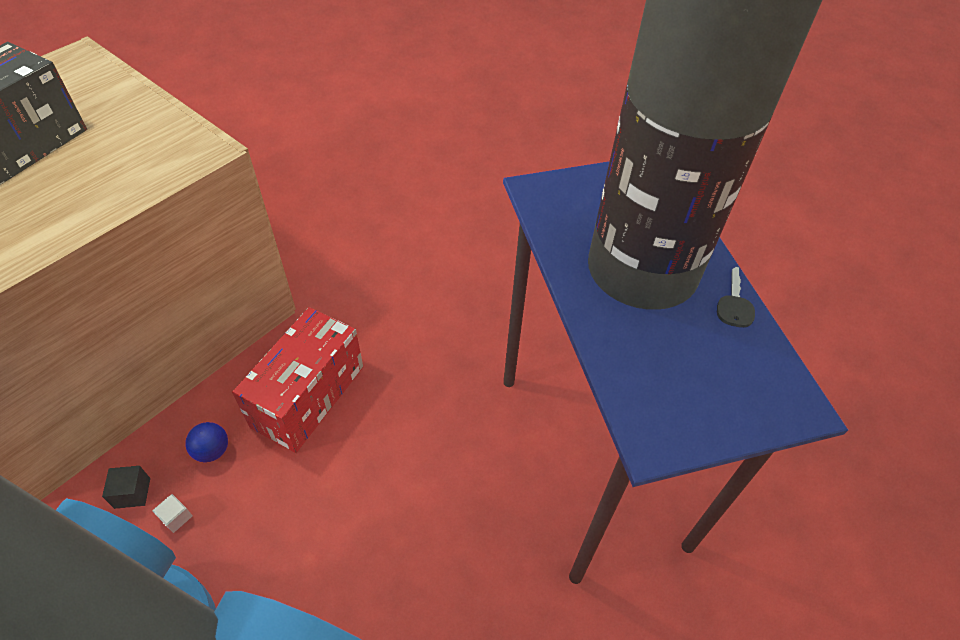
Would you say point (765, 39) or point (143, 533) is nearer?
point (765, 39)

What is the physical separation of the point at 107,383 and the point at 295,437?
19.6 centimetres

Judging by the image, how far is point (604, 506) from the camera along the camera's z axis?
52.2 cm

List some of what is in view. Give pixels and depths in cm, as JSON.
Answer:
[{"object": "key", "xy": [735, 305], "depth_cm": 50.7}, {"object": "ball", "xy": [206, 442], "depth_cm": 71.1}]

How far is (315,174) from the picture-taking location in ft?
3.387

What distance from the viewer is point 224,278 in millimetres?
738

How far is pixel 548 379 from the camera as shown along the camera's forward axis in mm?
817

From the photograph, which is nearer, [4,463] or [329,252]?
[4,463]

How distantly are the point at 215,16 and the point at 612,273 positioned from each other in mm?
1150

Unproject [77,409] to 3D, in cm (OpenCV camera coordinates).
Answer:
(-40.4, 9.0, 67.9)

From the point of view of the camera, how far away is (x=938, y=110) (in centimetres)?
118.1

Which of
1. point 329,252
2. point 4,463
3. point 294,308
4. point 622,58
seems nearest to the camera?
point 4,463

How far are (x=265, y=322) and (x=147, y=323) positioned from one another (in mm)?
163

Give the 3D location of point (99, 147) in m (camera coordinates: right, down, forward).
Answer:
(-0.374, -0.170, 0.666)

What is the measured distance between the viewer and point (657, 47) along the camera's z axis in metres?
0.365

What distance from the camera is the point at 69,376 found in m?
0.650

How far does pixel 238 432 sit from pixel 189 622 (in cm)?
47.9

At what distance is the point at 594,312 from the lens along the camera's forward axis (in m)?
0.503
